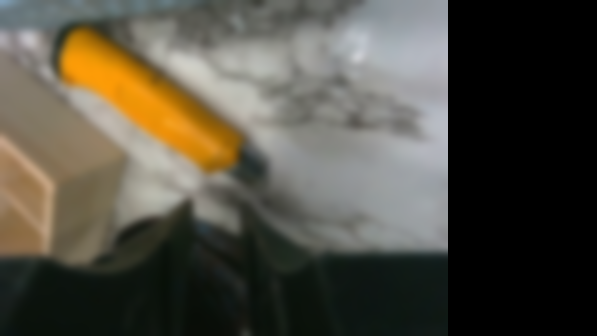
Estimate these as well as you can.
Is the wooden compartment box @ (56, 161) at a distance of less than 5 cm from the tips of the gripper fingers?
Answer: No.
